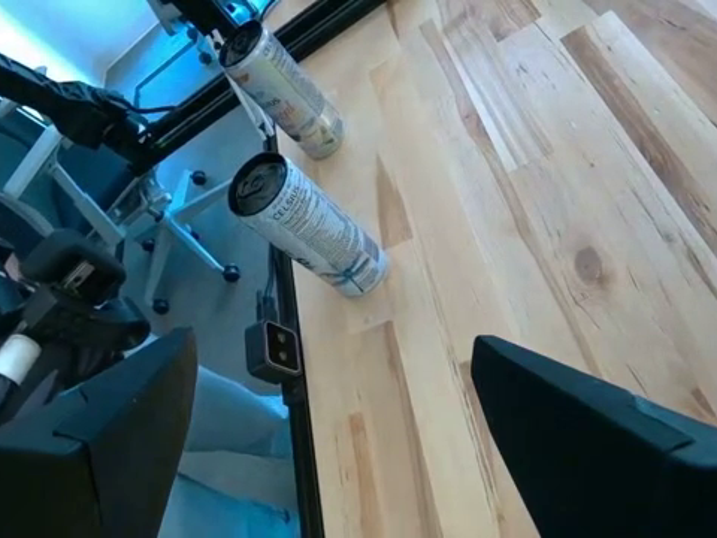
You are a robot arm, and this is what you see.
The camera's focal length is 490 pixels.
With the gripper as reference, the white can at (280, 202) sits to the left.
The remaining forward travel before the fingers are even with the white can at (280, 202) is 24.4 centimeters.
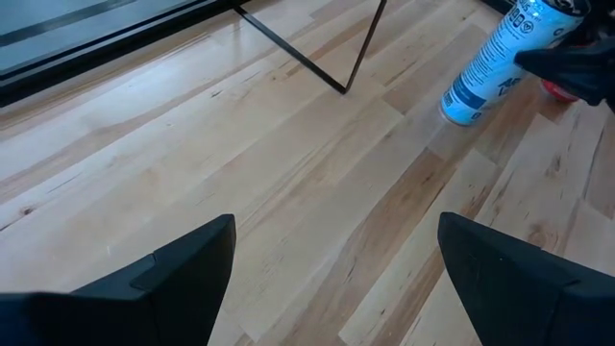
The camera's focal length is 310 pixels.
With the gripper as reference, the white arctic can sits to the right.
The remaining forward travel before the fingers are even with the white arctic can is 20.7 centimeters.
